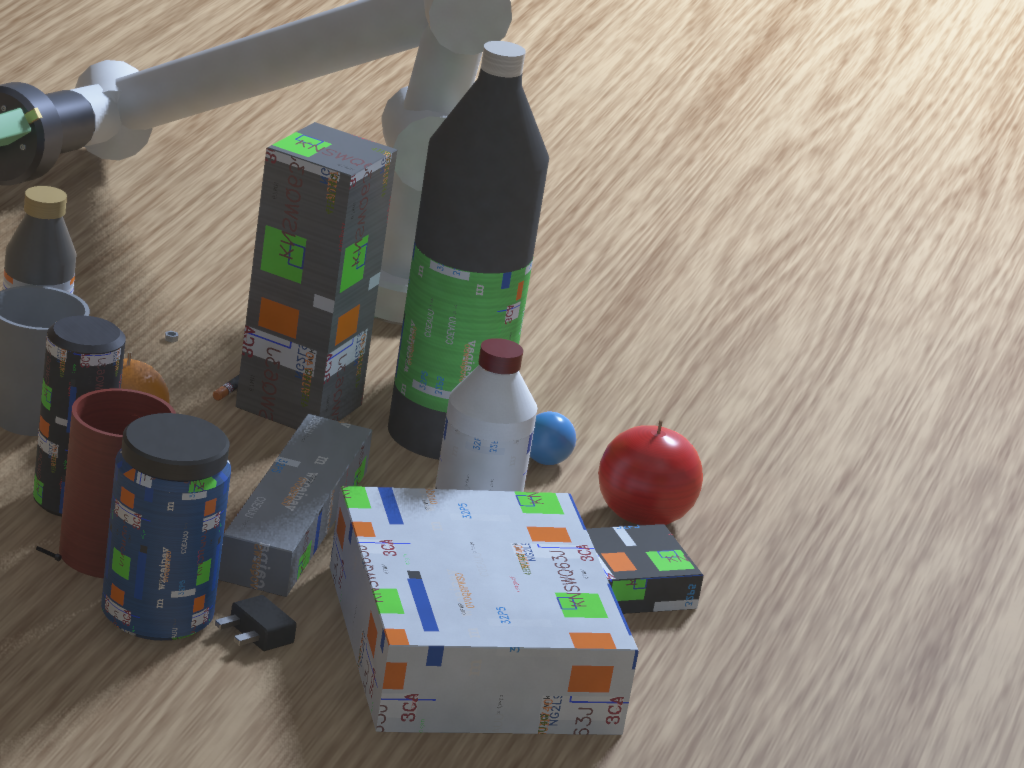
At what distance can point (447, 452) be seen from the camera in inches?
84.13

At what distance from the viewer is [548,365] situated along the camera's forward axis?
7.973 ft

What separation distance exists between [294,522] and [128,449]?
0.178 meters

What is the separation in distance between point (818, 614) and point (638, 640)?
0.146m

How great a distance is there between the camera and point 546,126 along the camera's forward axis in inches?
113.98

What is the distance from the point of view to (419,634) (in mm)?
1908

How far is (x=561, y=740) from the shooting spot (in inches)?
76.49

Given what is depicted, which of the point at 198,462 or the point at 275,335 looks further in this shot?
the point at 275,335

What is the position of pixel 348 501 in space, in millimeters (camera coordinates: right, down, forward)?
(-110, 79, 2048)

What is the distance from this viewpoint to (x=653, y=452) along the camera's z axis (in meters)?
2.178

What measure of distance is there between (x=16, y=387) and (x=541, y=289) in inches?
21.39

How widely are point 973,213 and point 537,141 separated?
793 mm

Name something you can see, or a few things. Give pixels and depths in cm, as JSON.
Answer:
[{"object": "box", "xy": [647, 568], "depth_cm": 210.1}]

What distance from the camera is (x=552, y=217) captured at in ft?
8.859

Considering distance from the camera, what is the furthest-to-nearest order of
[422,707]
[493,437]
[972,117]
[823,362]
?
1. [972,117]
2. [823,362]
3. [493,437]
4. [422,707]

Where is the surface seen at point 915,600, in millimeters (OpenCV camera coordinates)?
(288, 155, 2174)

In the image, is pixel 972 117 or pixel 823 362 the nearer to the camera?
pixel 823 362

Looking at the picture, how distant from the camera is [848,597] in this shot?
7.100ft
